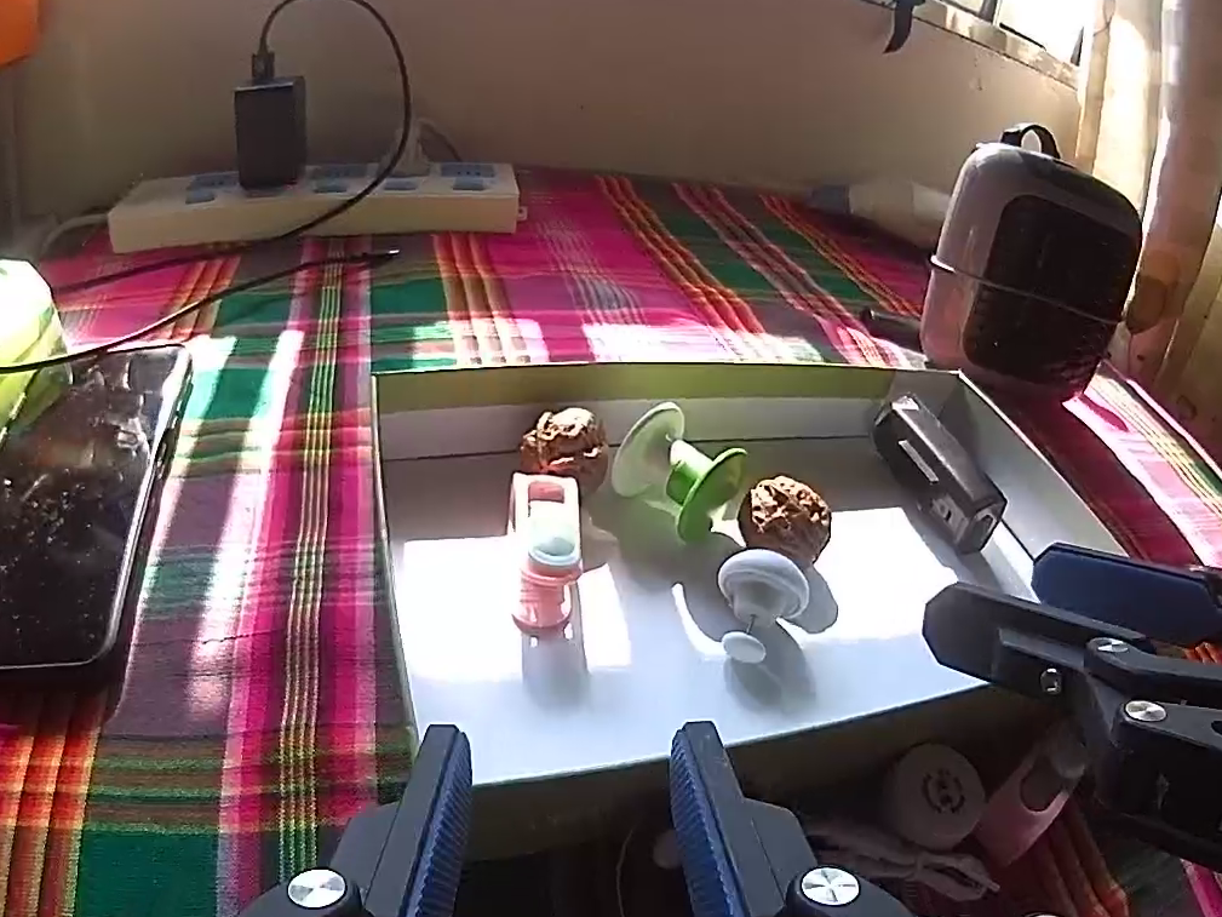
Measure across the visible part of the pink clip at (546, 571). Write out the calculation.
Actual size ~ 4.7 cm
Endpoints: (544, 475), (548, 630)
Size in pixels = sqrt((548 - 544)**2 + (630 - 475)**2) = 155 px
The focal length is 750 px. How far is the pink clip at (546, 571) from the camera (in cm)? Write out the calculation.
Distance = focal length * actual size / size in pixels = 750 * 4.7 / 155 = 22.7 cm
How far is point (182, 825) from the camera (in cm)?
15.3
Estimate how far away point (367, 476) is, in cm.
24.6
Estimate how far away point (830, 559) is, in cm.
24.1
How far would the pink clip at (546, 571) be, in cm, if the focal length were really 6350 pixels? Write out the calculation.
Distance = focal length * actual size / size in pixels = 6350 * 4.7 / 155 = 192.5 cm
